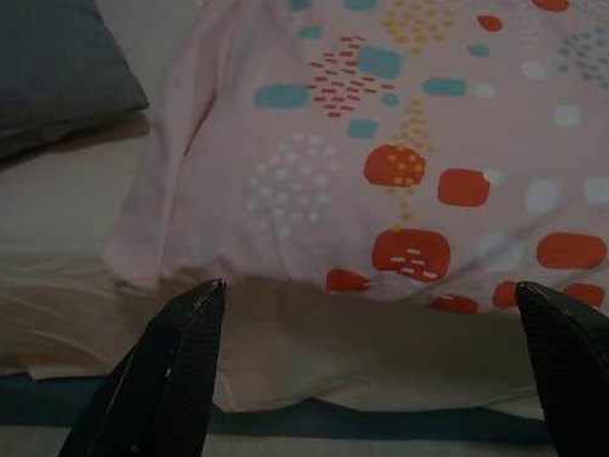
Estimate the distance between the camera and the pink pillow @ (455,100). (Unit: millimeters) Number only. 349
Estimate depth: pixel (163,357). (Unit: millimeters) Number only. 81
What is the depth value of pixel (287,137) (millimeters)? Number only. 355
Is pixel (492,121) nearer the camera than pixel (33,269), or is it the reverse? pixel (492,121)
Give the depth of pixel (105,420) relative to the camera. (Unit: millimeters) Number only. 72
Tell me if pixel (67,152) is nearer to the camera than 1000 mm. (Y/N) Y
